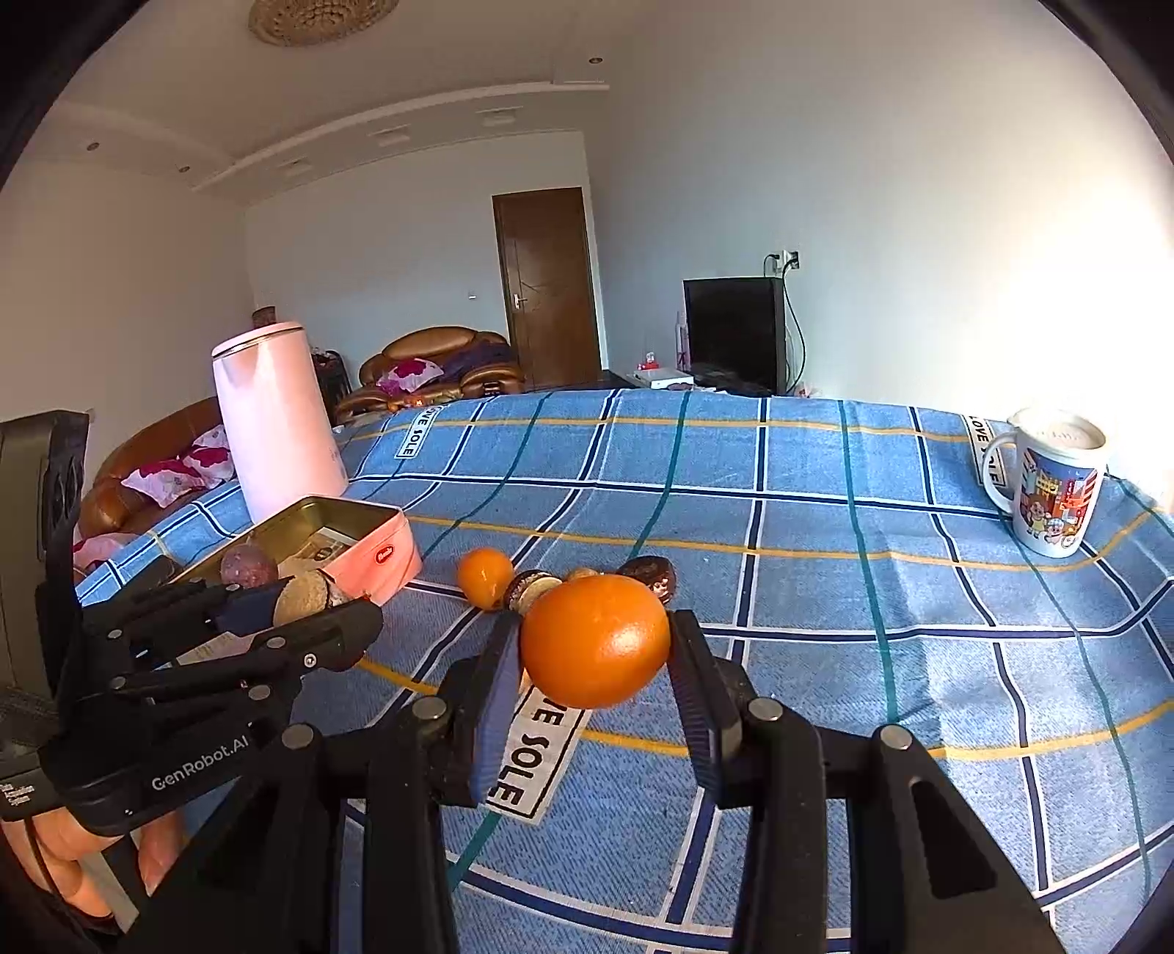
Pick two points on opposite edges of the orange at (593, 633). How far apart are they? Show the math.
Physical size ≈ 3.3 cm
Edge pixels: (584, 576), (605, 706)
Apparent size = √((605 − 584)² + (706 − 576)²) = 132 px
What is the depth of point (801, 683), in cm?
18.4
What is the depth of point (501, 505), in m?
0.40
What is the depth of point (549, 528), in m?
0.35
